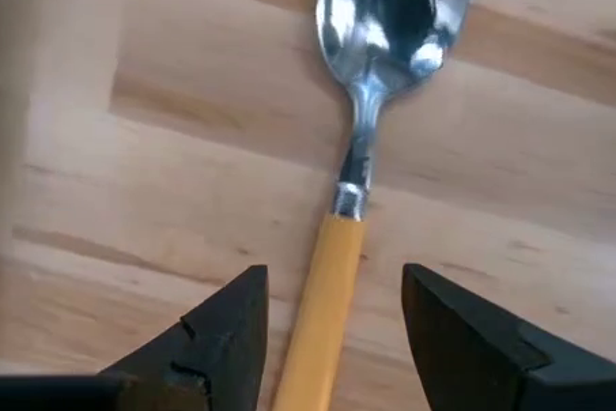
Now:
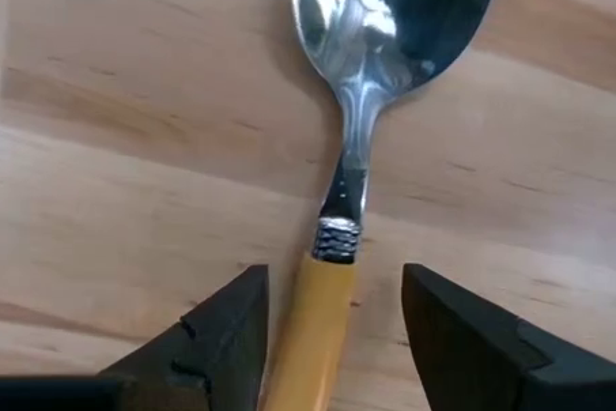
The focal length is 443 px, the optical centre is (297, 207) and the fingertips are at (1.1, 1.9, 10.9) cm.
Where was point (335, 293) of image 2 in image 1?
[347, 245]
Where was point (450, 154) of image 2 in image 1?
[442, 140]
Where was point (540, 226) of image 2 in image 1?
[518, 200]
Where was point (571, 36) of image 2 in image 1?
[533, 50]
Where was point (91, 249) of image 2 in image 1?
[169, 207]
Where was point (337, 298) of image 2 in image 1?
[349, 250]
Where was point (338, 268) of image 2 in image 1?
[350, 223]
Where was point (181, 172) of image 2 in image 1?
[234, 149]
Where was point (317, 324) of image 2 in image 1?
[333, 275]
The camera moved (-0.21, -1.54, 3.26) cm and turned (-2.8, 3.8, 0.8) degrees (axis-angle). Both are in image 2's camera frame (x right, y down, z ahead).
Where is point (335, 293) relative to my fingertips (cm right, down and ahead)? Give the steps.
In image 1: (347, 245)
Lens distortion: small
Corrected for the turn = (347, 245) rotated by (2.8, -3.8, -0.8) degrees = (318, 223)
Parallax in y = 223 - 293 = -70 px
Pixels from centre = 223 - 207 = 16 px
Depth = (focal length * move down - pixels from centre * move ahead) / parallax = (443 * (-1.54) - 16 * 3.26) / (-70) = (-682.22 - 52.16) / (-70) = -734.38 / (-70) = 10.5 cm
Right of the camera = (x - centre x) * depth / focal length = (335 - 297) * 10.5 / 443 = 0.9 cm
Down from the camera = (y - centre y) * depth / focal length = (293 - 207) * 10.5 / 443 = 2.0 cm
Offset = (right, down, depth) - fingertips = (0.9, 2.0, 10.5) - (1.1, 1.9, 10.9) = (-0.2, 0.1, -0.4) cm
Between the fingers? yes
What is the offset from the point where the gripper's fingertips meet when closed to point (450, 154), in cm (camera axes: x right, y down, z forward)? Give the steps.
In image 1: (442, 140)
Lens distortion: small
Corrected for the turn = (442, 140) rotated by (2.8, -3.8, -0.8) degrees = (410, 117)
Parallax in x = 410 - 450 = -40 px
Pixels from centre = 410 - 297 = 113 px
Depth = (focal length * move right - pixels from centre * move ahead) / parallax = (443 * (-0.21) - 113 * 3.26) / (-40) = (-93.03 - 368.38) / (-40) = -461.41 / (-40) = 11.5 cm
Right of the camera = (x - centre x) * depth / focal length = (450 - 297) * 11.5 / 443 = 4.0 cm
Down from the camera = (y - centre y) * depth / focal length = (154 - 207) * 11.5 / 443 = -1.4 cm
Offset = (right, down, depth) - fingertips = (4.0, -1.4, 11.5) - (1.1, 1.9, 10.9) = (2.9, -3.3, 0.6) cm
Between the fingers? no
